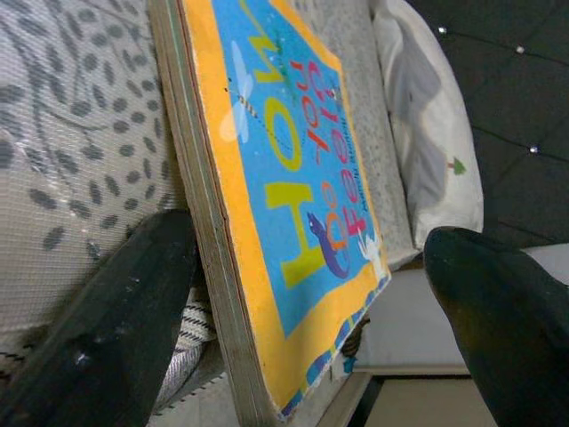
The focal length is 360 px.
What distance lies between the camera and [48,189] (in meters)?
0.073

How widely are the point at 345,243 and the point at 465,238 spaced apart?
90mm

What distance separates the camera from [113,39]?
0.092m

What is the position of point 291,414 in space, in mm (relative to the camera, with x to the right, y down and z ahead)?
(1, 54, 97)

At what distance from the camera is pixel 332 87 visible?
0.727 ft

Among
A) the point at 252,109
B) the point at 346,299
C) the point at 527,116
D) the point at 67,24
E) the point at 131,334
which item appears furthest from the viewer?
the point at 527,116

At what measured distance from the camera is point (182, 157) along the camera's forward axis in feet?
0.312

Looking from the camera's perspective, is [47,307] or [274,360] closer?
[47,307]

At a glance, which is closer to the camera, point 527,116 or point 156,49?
point 156,49

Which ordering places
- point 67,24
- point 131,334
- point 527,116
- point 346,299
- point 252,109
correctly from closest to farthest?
point 131,334 < point 67,24 < point 252,109 < point 346,299 < point 527,116

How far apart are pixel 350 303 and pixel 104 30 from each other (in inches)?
5.39

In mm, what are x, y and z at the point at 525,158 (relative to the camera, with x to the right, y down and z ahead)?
(611, -140, 913)

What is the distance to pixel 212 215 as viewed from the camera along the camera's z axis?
0.306 ft

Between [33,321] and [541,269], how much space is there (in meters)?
0.101

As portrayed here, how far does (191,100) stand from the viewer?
0.310 feet

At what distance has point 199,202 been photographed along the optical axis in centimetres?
9.4

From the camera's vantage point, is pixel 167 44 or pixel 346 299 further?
pixel 346 299

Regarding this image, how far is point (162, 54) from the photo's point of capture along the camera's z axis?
0.098 m

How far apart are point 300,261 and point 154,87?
0.071m

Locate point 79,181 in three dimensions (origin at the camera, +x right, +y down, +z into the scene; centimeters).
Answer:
(-4.6, -0.7, 7.9)

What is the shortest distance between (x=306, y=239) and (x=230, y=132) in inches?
2.04

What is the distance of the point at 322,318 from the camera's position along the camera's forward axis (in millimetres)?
133
